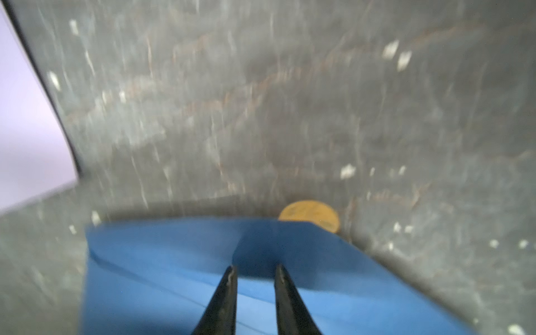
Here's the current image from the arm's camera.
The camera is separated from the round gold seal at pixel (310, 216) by 9.5 cm.
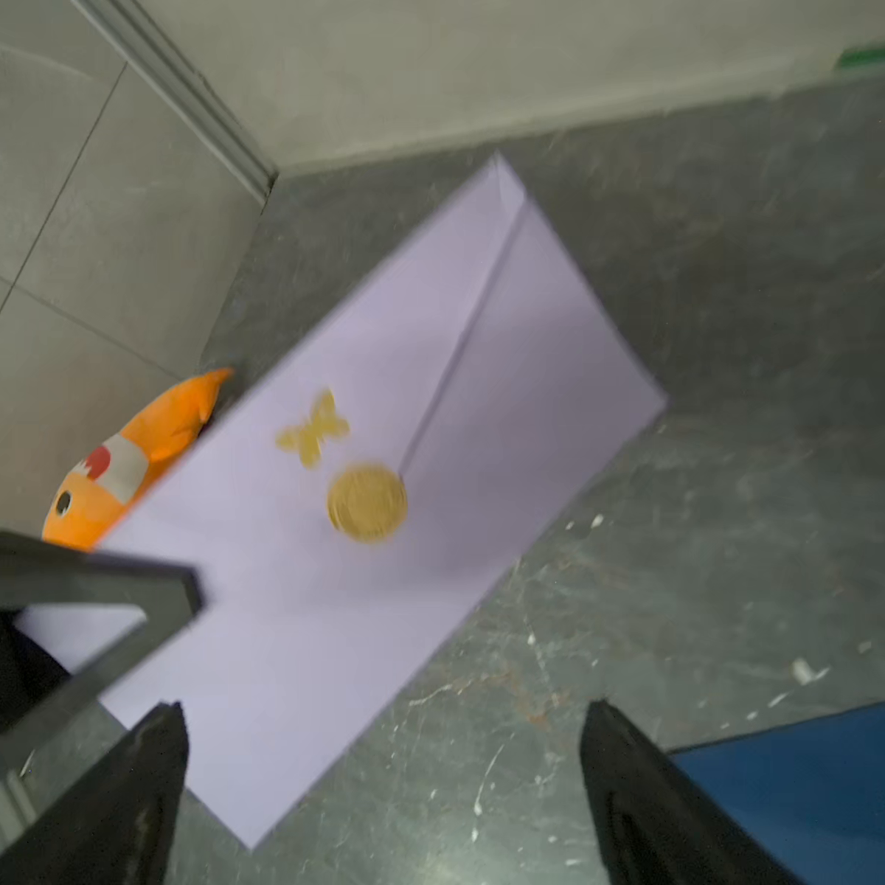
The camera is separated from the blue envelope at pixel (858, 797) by 21.1 cm.
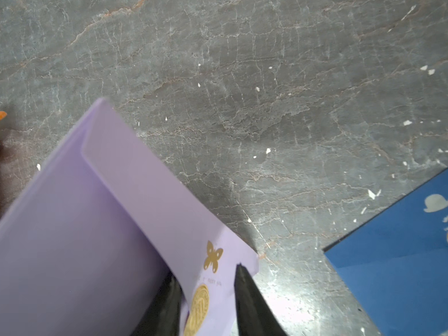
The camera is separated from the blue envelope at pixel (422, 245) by 18.8 cm.
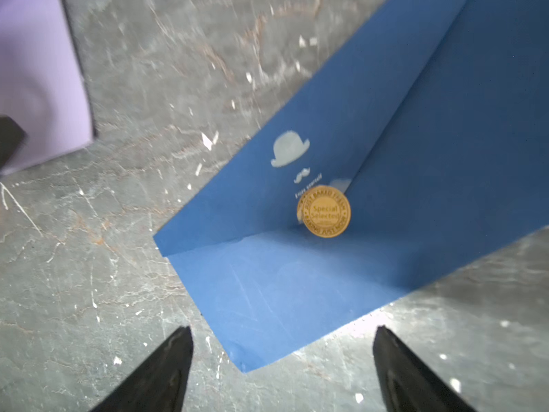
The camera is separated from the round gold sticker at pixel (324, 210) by 12.0 cm.
